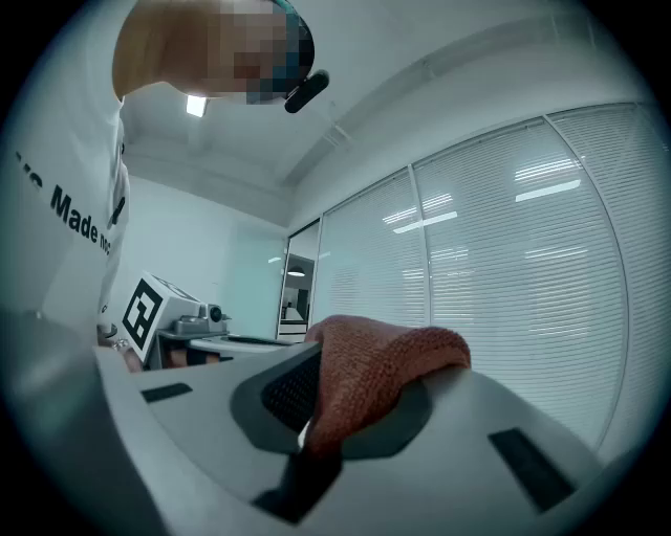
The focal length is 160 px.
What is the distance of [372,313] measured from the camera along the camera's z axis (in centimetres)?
104.0

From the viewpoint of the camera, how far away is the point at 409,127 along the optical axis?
103.4 centimetres

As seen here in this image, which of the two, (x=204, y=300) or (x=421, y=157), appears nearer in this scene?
(x=421, y=157)

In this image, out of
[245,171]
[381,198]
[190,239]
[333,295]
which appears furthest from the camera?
[245,171]

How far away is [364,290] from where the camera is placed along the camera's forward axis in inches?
44.65

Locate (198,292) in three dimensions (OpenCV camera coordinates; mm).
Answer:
(-1664, 329, 1540)

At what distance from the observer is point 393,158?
1.12 m

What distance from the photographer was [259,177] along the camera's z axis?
2.15m

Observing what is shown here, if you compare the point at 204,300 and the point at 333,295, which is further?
the point at 204,300

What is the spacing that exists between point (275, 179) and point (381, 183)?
1.91 meters

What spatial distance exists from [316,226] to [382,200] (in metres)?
1.10

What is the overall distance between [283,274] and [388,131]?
2178 mm

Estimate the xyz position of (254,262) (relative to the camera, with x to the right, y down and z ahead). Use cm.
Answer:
(-112.5, -4.3, 201.7)

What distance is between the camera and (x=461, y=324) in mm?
633

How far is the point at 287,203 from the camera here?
241.4 centimetres

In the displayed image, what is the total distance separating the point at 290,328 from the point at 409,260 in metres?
2.22

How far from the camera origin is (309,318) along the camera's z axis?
4.962 feet

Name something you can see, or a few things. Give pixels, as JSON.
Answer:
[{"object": "reddish-brown cloth", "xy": [388, 362]}]
